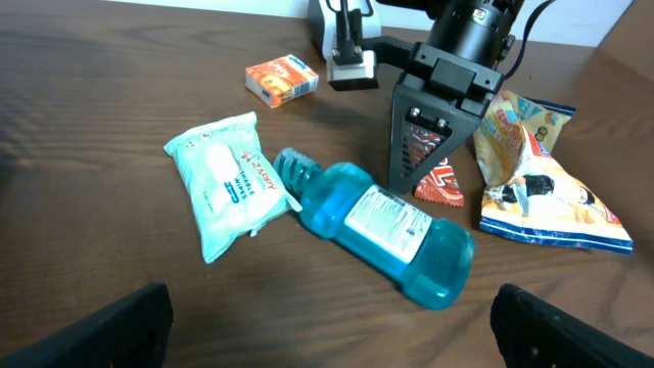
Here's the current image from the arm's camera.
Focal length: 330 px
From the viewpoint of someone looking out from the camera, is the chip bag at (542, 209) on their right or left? right
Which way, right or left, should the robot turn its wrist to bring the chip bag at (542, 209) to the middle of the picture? right
